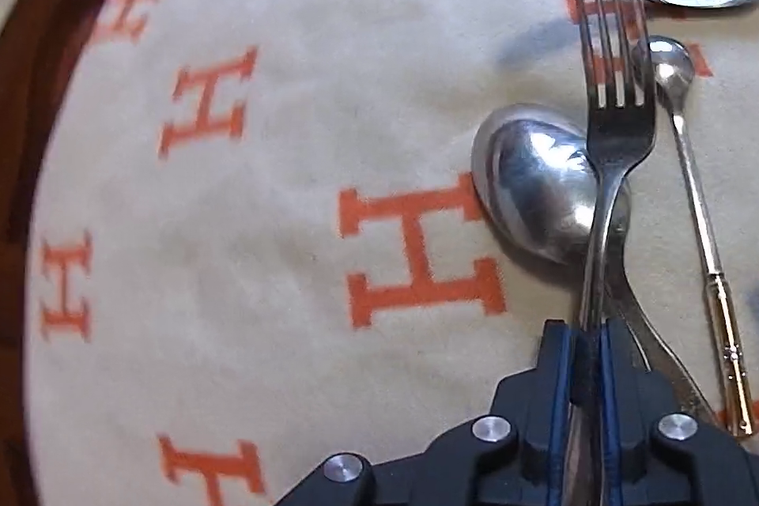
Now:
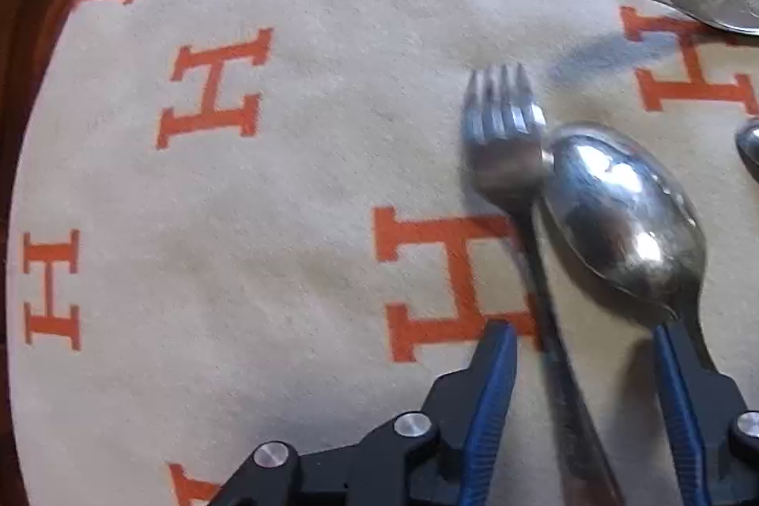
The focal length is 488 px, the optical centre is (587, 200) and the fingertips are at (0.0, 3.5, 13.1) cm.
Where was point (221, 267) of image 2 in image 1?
[211, 255]
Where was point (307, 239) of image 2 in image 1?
[282, 224]
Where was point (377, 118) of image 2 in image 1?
[345, 114]
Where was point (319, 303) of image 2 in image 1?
[291, 279]
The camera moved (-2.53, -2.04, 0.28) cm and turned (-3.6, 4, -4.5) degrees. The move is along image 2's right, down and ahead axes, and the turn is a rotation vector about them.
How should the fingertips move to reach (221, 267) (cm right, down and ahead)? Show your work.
Match in image 1: (211, 255)
Lens distortion: too large to triangulate
Depth by eye ≈ 11.6 cm
Right of the camera ≈ -11.1 cm
Down from the camera ≈ 2.0 cm
Offset = (right, down, depth) − fingertips = (-11.1, 2.0, 11.6) − (0.0, 3.5, 13.1) = (-11.1, -1.5, -1.5) cm
Is that point where the fingertips would close? no
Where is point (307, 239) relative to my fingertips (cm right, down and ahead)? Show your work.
Match in image 1: (282, 224)
Lens distortion: too large to triangulate
Depth by eye ≈ 12.4 cm
Right of the camera ≈ -8.1 cm
Down from the camera ≈ 1.1 cm
Offset = (right, down, depth) − fingertips = (-8.1, 1.1, 12.4) − (0.0, 3.5, 13.1) = (-8.1, -2.4, -0.7) cm
Is that point where the fingertips would close? no
